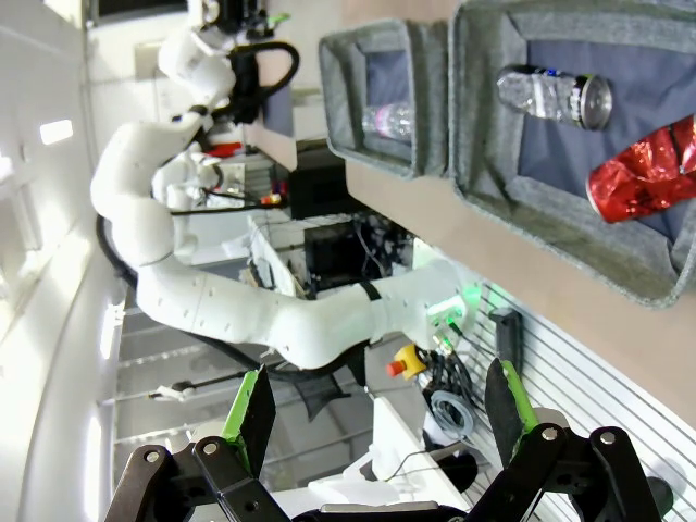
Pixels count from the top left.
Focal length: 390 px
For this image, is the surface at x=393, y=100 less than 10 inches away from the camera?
no
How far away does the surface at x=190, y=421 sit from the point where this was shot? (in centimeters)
approx. 318.7 centimeters
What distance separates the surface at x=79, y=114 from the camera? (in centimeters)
approx. 385.4 centimeters
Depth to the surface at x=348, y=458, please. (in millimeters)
approx. 2949 millimeters
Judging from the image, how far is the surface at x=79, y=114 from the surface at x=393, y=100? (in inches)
approx. 194.4 inches
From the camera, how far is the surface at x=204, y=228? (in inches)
approx. 137.6 inches
